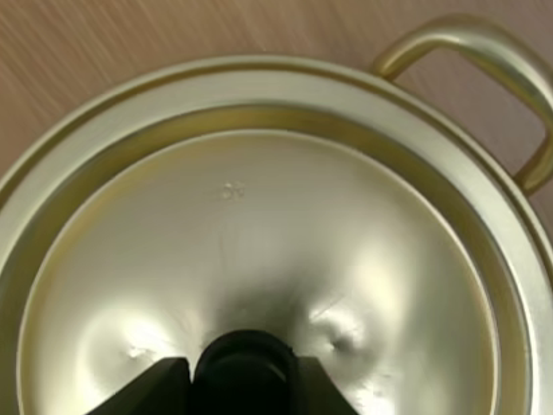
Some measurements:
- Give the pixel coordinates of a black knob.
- (x=240, y=410)
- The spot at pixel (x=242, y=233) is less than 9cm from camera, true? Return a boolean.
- false
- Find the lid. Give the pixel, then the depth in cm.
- (x=262, y=231), 14.2cm
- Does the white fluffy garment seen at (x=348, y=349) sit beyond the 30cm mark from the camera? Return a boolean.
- not in view
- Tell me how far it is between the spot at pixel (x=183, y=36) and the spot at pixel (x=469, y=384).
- 16.2cm
